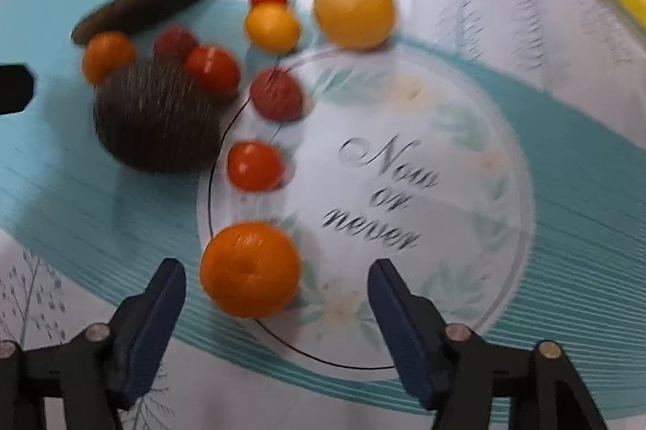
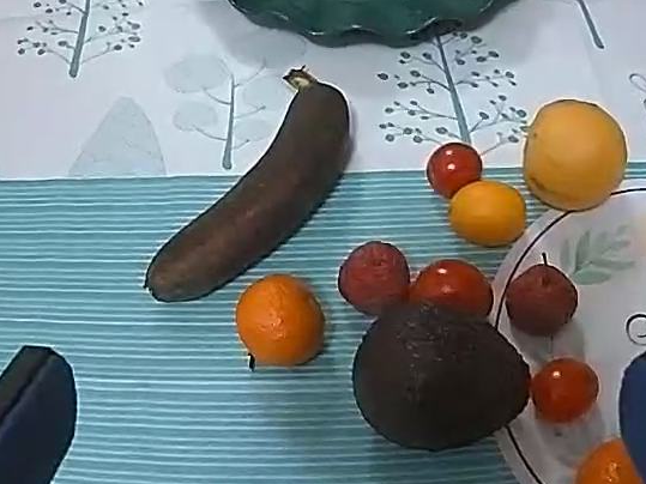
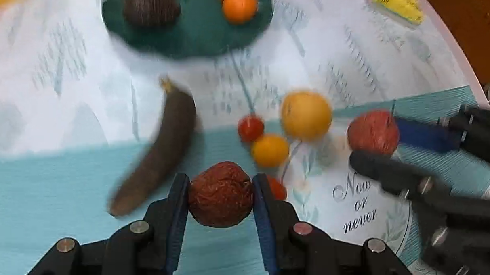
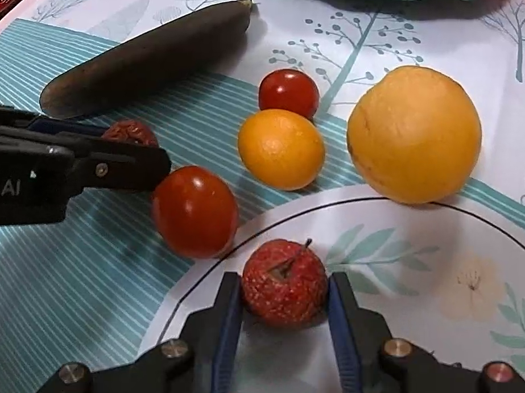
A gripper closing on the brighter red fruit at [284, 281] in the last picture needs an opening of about 28 millimeters.
